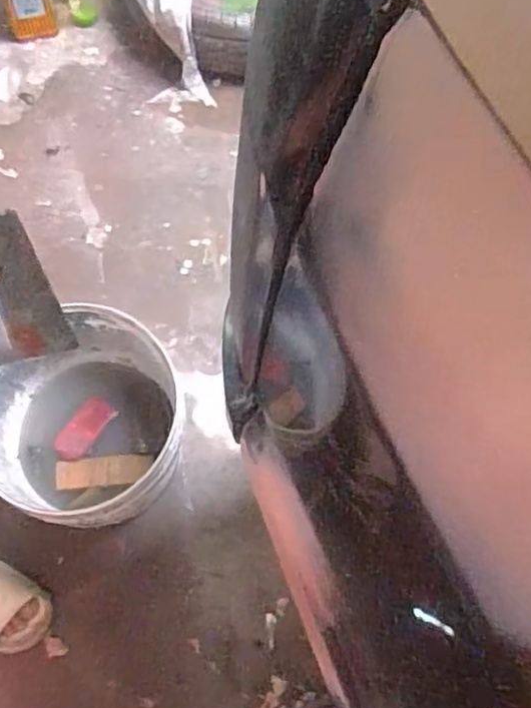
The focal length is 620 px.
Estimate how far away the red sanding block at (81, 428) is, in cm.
102.0
